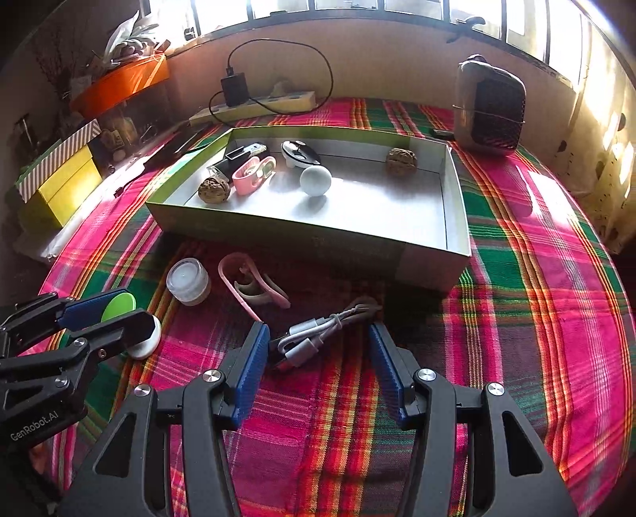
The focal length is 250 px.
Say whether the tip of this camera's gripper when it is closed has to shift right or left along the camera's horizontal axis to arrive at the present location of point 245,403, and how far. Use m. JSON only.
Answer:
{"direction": "left", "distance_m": 0.026}

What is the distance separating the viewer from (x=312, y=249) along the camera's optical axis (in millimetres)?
145

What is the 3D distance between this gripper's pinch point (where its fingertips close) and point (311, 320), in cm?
1.1

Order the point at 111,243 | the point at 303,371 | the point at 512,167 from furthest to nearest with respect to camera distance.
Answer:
the point at 512,167 → the point at 111,243 → the point at 303,371

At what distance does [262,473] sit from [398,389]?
0.080 metres

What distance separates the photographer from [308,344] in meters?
0.114

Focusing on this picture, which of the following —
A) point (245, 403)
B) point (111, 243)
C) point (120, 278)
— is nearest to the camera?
point (245, 403)

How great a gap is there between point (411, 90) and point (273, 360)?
562mm

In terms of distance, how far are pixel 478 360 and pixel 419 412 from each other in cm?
7.5

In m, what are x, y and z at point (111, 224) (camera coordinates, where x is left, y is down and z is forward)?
(0.256, -0.052, 0.223)

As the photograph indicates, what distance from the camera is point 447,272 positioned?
12.3 cm

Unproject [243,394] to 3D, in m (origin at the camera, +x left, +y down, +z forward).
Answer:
(0.025, 0.044, 0.073)

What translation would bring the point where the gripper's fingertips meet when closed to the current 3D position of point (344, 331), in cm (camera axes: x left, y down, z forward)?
(-1.4, -0.1, 0.0)

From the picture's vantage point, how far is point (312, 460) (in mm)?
88

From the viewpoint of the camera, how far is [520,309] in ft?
0.400

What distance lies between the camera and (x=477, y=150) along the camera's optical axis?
0.844 ft

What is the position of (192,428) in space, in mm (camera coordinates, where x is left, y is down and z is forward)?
(35, 45, 51)

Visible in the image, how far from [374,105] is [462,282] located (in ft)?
1.347

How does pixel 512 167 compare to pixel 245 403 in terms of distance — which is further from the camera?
pixel 512 167

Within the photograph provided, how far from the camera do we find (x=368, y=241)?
0.410ft

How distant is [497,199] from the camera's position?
194mm

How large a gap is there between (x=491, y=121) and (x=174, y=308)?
0.396 m

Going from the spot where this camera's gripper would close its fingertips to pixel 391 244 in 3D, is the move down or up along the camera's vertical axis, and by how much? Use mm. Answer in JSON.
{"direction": "up", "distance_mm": 48}

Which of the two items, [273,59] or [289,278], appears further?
[273,59]

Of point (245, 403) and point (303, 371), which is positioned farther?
point (303, 371)

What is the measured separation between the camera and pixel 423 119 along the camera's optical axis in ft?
1.131

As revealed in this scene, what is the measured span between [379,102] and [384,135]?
29.8 centimetres
